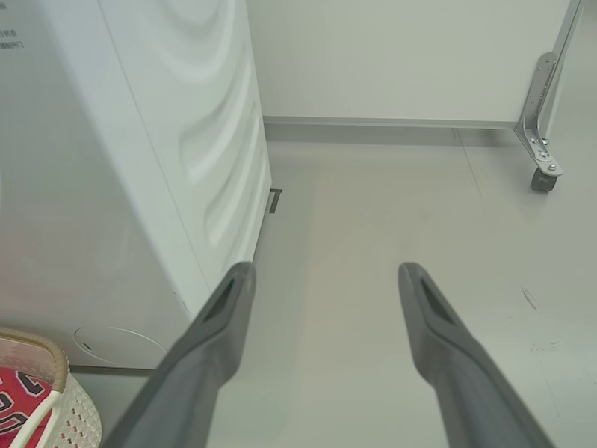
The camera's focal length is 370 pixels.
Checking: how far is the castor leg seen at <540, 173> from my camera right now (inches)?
30.4 in.
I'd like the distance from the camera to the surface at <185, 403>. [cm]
6.5 cm.
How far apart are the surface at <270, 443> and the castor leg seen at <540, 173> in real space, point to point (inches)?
29.7 in.
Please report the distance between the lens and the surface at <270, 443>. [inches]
17.1 in.
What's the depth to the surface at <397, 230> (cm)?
73.5 cm.
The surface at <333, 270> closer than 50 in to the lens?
Yes.
